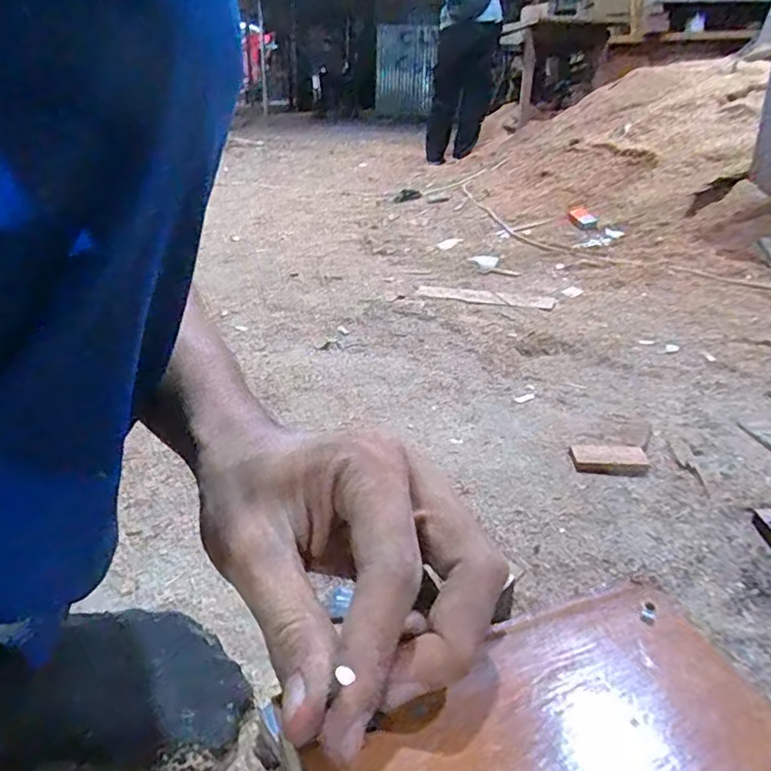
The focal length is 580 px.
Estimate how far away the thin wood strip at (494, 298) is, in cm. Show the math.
Opposite edges: (415, 291), (555, 304)
Real size ≈ 31.9 cm
Apparent size = √((555 - 415)² + (304 - 291)²) = 141 px
Distance from the camera = focal length × real size / apparent size = 580 × 31.9 / 141 = 131.2 cm
